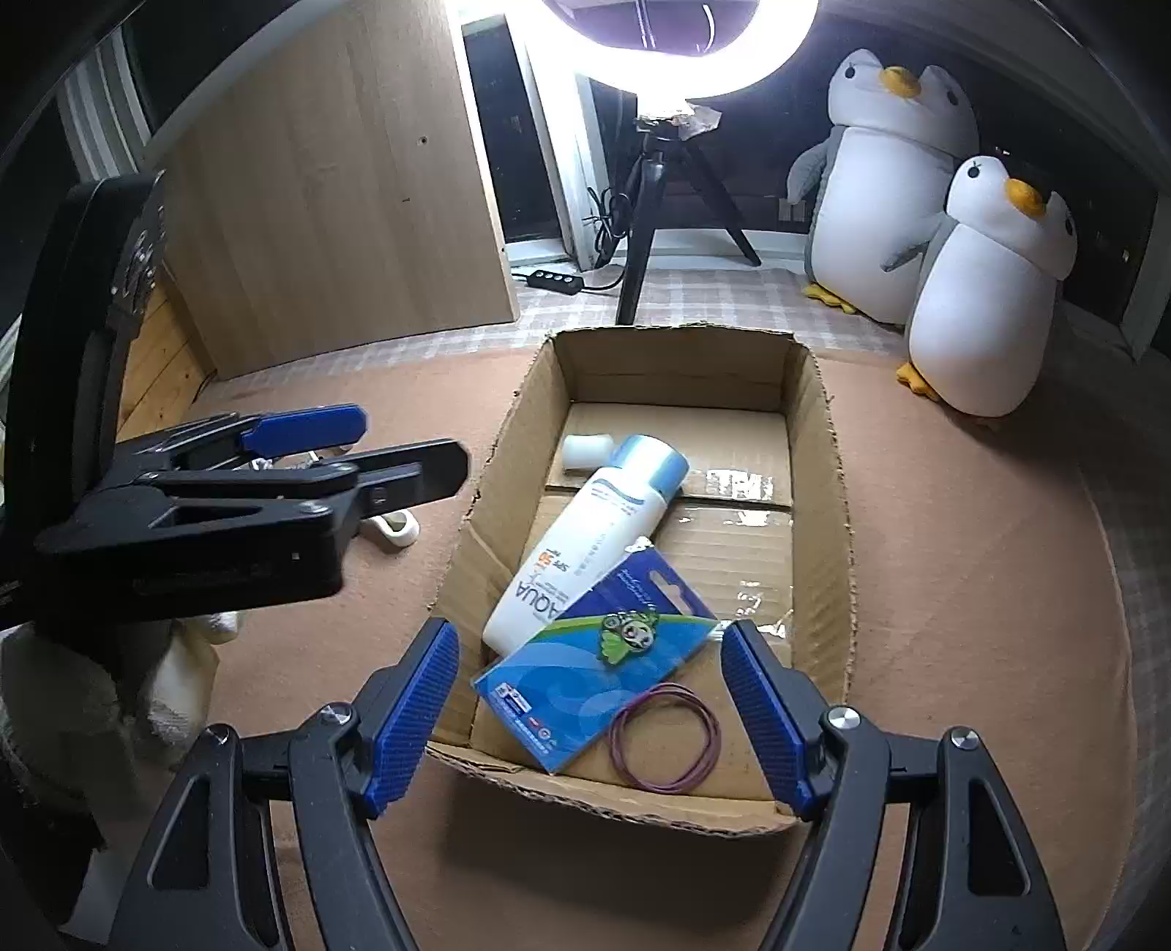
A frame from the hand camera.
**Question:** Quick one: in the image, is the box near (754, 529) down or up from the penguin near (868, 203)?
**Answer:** down

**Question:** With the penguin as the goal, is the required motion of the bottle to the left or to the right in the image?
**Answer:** right

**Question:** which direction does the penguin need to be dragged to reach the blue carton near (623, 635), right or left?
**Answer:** left

